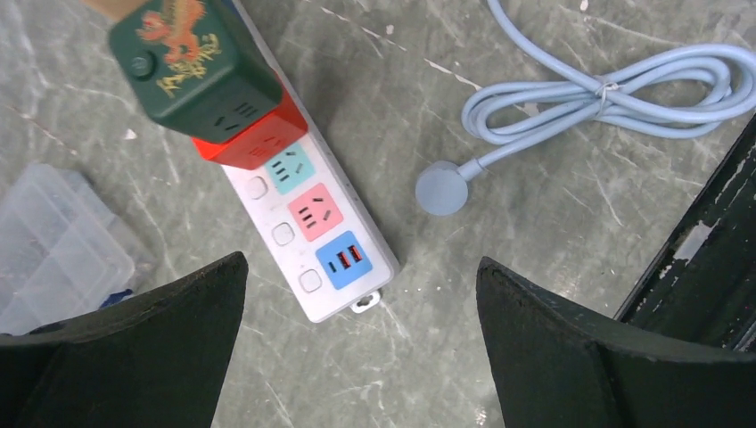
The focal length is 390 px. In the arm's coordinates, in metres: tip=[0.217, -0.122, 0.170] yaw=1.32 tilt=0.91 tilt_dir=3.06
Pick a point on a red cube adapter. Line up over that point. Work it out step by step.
Red cube adapter: at (271, 134)
Spot straight below the gripper: (414, 239)
Error right in the image: about -0.087 m
Error up in the image: about 0.072 m
Image right, in the arm's axes = (cos(yaw), sin(yaw)) = (cos(1.32), sin(1.32)) = (0.248, 0.969)
Image up, in the arm's axes = (-sin(yaw), cos(yaw)) = (-0.969, 0.248)
Move = error right * image right + error up * image up = -0.087 * (0.248, 0.969) + 0.072 * (-0.969, 0.248) = (-0.091, -0.066) m
New position = tip + move = (0.217, -0.122) + (-0.091, -0.066) = (0.126, -0.188) m
Distance to move = sqrt((-0.091)^2 + (-0.066)^2) = 0.112 m
Lined up to begin with (within 0.02 m)? 0.112 >= 0.02, so no
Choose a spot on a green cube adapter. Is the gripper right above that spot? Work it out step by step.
Green cube adapter: at (201, 76)
Spot straight below the gripper: (414, 239)
Error right in the image: about -0.081 m
Error up in the image: about 0.082 m
Image right, in the arm's axes = (cos(yaw), sin(yaw)) = (cos(1.32), sin(1.32)) = (0.248, 0.969)
Image up, in the arm's axes = (-sin(yaw), cos(yaw)) = (-0.969, 0.248)
Move = error right * image right + error up * image up = -0.081 * (0.248, 0.969) + 0.082 * (-0.969, 0.248) = (-0.100, -0.058) m
New position = tip + move = (0.217, -0.122) + (-0.100, -0.058) = (0.117, -0.180) m
Distance to move = sqrt((-0.100)^2 + (-0.058)^2) = 0.116 m
Lined up (within 0.02 m)? 0.116 >= 0.02, so no
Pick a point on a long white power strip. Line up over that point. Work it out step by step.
Long white power strip: at (316, 226)
Spot straight below the gripper: (414, 239)
Error right in the image: about -0.071 m
Error up in the image: about 0.010 m
Image right, in the arm's axes = (cos(yaw), sin(yaw)) = (cos(1.32), sin(1.32)) = (0.248, 0.969)
Image up, in the arm's axes = (-sin(yaw), cos(yaw)) = (-0.969, 0.248)
Move = error right * image right + error up * image up = -0.071 * (0.248, 0.969) + 0.010 * (-0.969, 0.248) = (-0.027, -0.066) m
New position = tip + move = (0.217, -0.122) + (-0.027, -0.066) = (0.190, -0.188) m
Distance to move = sqrt((-0.027)^2 + (-0.066)^2) = 0.071 m
Lined up to begin with (within 0.02 m)? 0.071 >= 0.02, so no
